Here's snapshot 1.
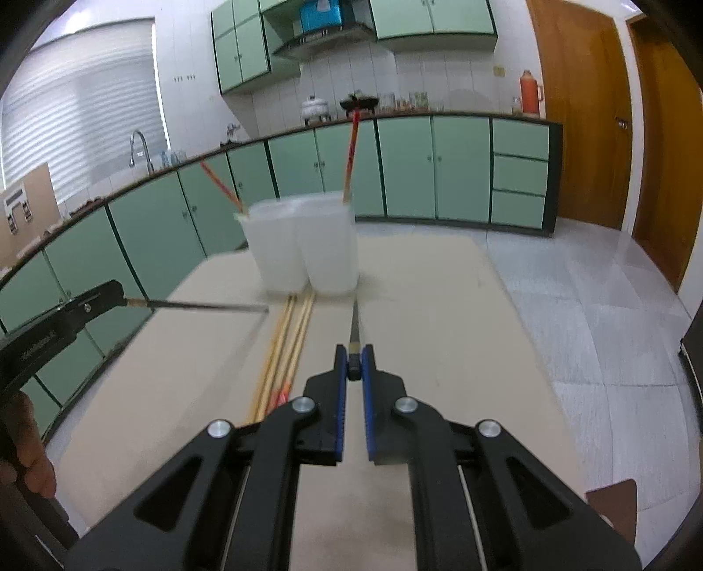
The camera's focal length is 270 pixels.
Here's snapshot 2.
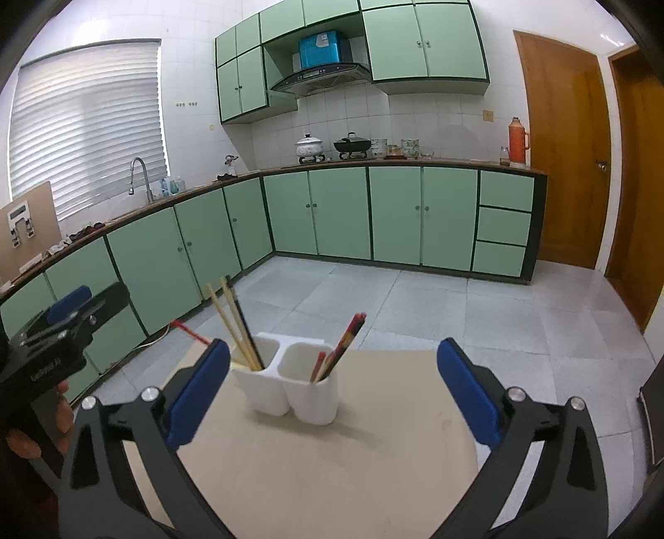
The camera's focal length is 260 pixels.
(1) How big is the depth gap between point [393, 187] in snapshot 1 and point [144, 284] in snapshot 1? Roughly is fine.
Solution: 53 centimeters
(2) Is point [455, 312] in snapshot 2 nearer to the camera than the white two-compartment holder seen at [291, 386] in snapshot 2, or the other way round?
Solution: the white two-compartment holder seen at [291, 386] in snapshot 2
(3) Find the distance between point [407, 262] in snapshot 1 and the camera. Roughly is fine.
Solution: 41 centimeters
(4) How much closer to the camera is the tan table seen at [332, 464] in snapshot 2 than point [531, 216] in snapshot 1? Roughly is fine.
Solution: 112 centimeters
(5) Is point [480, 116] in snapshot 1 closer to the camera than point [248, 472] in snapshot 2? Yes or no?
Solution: no
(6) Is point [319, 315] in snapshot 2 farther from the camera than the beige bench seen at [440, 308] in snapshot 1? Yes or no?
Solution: yes
